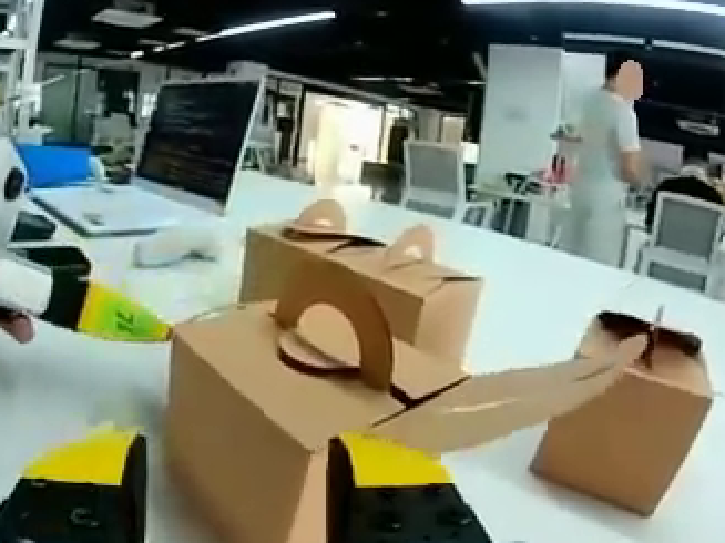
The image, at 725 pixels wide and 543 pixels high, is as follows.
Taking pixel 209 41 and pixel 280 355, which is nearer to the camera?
pixel 280 355

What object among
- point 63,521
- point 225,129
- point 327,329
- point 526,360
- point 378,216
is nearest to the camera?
point 63,521

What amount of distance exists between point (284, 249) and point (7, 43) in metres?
1.951

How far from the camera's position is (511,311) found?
570mm

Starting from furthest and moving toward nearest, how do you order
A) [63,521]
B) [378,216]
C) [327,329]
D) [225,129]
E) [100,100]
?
[100,100] → [378,216] → [225,129] → [327,329] → [63,521]

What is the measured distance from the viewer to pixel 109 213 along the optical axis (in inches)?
25.95

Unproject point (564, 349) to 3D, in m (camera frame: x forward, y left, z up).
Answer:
(0.475, -0.224, -0.087)

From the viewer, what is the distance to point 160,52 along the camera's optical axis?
4945mm

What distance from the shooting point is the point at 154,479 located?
20.0 cm

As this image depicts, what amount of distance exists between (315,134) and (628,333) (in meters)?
5.434

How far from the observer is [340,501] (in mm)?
93

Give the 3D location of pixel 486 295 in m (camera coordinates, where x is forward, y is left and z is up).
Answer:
(0.624, -0.171, -0.035)

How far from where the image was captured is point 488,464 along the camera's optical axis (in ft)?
0.885

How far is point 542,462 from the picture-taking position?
0.261 metres

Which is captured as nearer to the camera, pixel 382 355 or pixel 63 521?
pixel 63 521

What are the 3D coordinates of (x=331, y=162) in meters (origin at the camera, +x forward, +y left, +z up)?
(5.489, 0.352, 1.294)

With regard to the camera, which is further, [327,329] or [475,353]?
[475,353]

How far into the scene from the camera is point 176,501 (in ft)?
0.623

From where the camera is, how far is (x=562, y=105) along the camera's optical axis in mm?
3774

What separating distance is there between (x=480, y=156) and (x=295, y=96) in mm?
2265

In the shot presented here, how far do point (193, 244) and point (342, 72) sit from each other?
5.307m

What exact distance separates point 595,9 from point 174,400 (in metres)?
4.732

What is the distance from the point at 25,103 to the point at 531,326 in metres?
2.066
